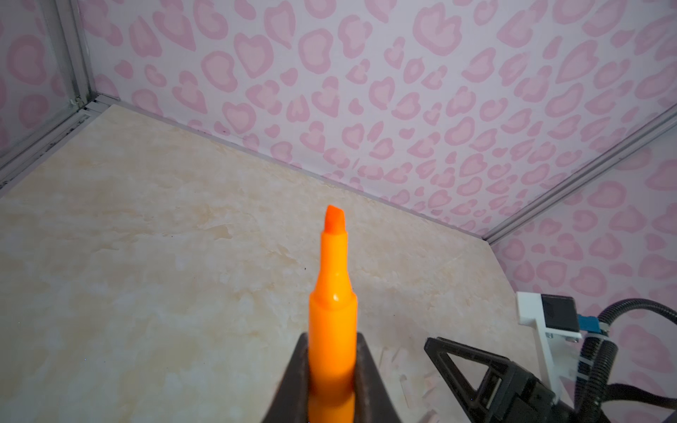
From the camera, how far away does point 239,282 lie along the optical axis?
37.9cm

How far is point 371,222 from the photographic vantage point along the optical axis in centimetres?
61.4

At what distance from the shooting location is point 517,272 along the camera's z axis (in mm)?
779

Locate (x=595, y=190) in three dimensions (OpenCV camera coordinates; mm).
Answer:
(740, -53, 659)

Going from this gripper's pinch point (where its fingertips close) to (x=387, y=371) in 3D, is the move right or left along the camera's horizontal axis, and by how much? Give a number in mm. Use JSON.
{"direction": "right", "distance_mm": 99}

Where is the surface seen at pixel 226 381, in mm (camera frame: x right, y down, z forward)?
(-130, 201, 299)

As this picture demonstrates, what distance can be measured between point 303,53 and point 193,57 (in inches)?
8.41

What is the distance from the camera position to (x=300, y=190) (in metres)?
0.567

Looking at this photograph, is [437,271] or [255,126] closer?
[255,126]

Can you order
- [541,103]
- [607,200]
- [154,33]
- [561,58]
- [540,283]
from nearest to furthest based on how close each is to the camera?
1. [154,33]
2. [561,58]
3. [541,103]
4. [607,200]
5. [540,283]

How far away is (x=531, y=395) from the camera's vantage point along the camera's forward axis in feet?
0.664

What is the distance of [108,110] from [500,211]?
1072 mm

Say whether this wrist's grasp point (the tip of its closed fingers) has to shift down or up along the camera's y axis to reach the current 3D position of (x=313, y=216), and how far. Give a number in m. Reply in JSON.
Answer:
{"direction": "up", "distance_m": 0.039}

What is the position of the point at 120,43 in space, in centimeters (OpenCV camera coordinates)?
(-38.9, -29.1, 44.0)

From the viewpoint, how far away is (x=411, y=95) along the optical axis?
526 millimetres

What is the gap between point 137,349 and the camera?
28.1 cm

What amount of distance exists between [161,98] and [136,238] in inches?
12.46

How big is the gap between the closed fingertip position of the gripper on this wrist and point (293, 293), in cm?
33.0

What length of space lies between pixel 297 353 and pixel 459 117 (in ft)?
2.072

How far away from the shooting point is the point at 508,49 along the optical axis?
1.548 ft

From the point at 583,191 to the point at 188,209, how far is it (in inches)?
39.90

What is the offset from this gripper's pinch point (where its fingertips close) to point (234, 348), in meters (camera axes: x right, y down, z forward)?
(-0.129, 0.125, 0.231)

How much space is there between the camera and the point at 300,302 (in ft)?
1.328

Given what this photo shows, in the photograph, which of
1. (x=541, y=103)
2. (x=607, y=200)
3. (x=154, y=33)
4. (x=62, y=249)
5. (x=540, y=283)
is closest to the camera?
(x=62, y=249)

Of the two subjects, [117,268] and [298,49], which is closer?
[117,268]

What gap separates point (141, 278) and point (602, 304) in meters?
0.991

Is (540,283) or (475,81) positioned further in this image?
(540,283)
